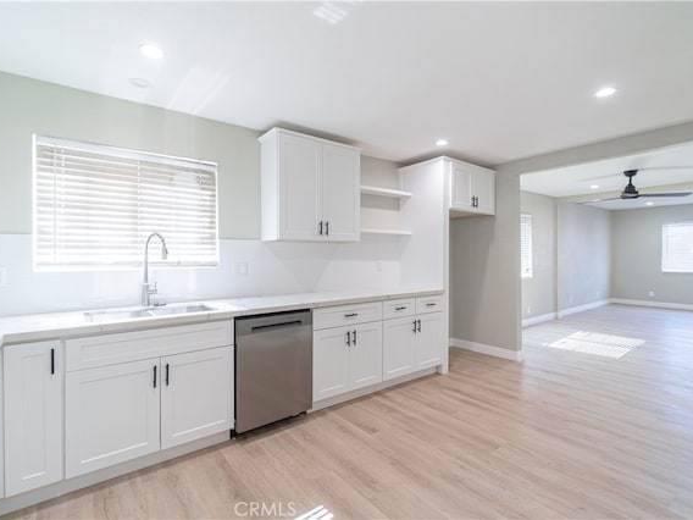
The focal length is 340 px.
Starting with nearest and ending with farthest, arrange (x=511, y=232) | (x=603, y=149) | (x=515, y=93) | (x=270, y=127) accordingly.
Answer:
(x=515, y=93), (x=270, y=127), (x=603, y=149), (x=511, y=232)

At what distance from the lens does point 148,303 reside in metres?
2.48

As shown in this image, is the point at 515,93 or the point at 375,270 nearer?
the point at 515,93

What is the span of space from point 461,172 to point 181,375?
3535 mm

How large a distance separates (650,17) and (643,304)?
31.5ft

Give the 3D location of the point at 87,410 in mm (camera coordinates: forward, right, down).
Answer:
(1843, -1440, 835)

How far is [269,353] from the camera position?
2517 millimetres

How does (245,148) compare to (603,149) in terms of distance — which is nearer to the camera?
(245,148)

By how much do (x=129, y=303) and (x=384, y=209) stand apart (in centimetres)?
288

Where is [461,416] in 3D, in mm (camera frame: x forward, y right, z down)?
(2876, 944, 1295)

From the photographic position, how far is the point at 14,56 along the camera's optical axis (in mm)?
1936

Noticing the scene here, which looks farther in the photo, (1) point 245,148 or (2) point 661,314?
(2) point 661,314

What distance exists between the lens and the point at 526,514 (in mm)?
1786

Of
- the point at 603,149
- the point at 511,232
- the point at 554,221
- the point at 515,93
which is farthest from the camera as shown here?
the point at 554,221

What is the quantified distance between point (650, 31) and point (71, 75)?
11.1 feet

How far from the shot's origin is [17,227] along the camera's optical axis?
6.95 feet

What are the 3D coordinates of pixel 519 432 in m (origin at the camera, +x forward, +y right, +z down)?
(2.62, 1.28, 1.29)

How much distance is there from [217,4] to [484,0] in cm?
124

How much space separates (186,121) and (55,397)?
213cm

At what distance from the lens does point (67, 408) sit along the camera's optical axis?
1.79m

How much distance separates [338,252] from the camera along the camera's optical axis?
3.77 metres

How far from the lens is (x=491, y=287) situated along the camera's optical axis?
4.62m

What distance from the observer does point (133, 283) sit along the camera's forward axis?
8.25ft
